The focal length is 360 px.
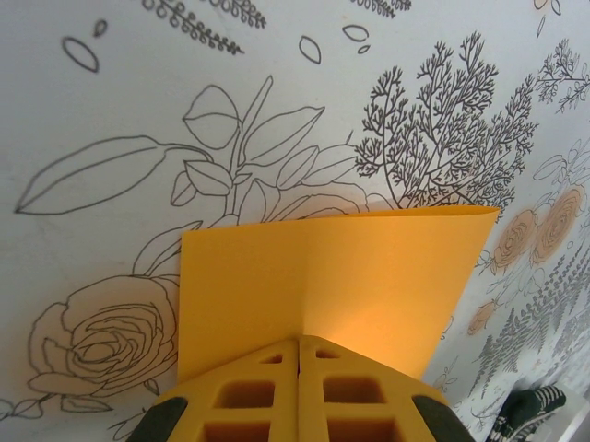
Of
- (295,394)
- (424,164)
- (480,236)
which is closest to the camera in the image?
(295,394)

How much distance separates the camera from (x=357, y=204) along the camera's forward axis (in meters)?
0.084

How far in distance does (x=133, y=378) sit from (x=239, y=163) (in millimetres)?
46

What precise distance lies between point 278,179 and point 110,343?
0.042 m

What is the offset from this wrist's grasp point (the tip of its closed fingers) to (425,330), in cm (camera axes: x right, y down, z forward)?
(4.6, 0.4, 3.4)

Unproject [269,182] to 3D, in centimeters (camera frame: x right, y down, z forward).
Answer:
(-0.4, -0.7, 6.8)

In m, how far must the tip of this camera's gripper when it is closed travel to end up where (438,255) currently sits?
0.052

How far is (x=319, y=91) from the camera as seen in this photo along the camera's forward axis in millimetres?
66

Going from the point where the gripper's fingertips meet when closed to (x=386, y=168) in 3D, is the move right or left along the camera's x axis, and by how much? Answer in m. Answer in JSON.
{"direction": "right", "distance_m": 0.020}

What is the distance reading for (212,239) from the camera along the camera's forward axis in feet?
0.216

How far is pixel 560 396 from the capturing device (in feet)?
0.987

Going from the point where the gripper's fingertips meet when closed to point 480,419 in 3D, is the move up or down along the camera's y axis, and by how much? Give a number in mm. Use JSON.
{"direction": "down", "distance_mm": 100}

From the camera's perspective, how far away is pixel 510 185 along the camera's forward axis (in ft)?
0.407

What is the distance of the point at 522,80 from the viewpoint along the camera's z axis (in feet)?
0.334

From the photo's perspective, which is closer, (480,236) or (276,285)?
(276,285)

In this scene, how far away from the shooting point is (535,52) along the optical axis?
3.91 inches

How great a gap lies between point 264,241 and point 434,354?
4.39 inches

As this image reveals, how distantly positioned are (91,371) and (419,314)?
3.78 inches

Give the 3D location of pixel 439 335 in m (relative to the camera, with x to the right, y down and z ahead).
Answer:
(0.056, 0.043, 0.137)

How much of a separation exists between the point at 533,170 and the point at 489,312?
0.070 m

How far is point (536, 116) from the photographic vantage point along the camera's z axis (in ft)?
0.377

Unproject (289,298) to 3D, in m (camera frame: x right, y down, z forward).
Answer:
(0.000, 0.018, 0.083)

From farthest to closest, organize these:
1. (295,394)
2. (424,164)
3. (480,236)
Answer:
1. (480,236)
2. (424,164)
3. (295,394)

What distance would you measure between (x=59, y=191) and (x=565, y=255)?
0.236 meters

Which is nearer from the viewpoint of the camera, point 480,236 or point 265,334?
point 265,334

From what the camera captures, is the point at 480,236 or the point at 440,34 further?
the point at 480,236

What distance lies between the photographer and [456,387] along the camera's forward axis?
184 mm
